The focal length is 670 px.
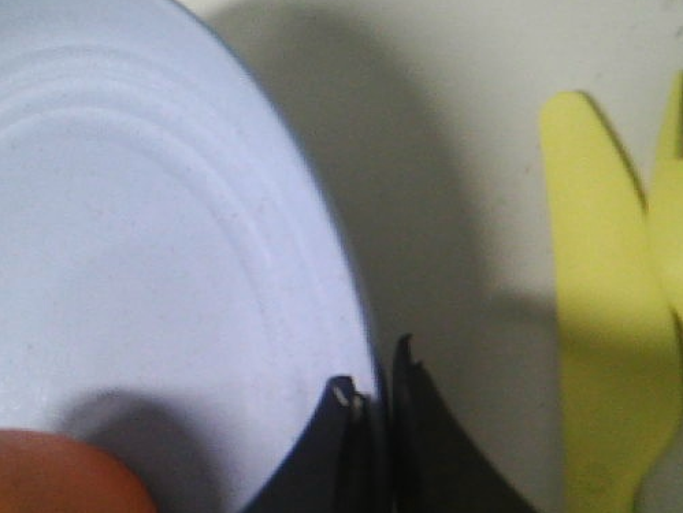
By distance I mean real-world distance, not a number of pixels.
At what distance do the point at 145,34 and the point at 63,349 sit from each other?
0.288ft

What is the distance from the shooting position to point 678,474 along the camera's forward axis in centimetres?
11.3

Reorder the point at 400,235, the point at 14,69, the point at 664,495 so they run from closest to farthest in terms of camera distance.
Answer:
the point at 664,495 → the point at 400,235 → the point at 14,69

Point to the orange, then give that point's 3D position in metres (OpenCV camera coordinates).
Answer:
(29, 509), at (-0.061, 0.050, 0.137)

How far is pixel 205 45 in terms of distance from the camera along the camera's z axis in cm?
13.8

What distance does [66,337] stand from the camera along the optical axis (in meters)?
0.186

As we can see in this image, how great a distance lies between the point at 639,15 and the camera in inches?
5.41

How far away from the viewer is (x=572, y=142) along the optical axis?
0.138 m

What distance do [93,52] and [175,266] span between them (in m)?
0.057

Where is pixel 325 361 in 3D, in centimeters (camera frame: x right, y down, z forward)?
(-0.3, 2.0, 13.2)

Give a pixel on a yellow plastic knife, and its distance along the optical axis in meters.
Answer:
(611,339), 0.124 meters

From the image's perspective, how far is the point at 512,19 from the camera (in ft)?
0.516

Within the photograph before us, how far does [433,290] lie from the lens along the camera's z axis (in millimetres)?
155

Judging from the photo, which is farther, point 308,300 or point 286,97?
point 286,97

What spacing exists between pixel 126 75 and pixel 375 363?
10.3cm

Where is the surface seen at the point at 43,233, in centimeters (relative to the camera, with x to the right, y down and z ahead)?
(-8.2, -0.7, 19.0)

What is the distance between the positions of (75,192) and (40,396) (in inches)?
2.25

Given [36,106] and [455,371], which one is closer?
[455,371]

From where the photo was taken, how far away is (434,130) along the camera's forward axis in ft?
0.539
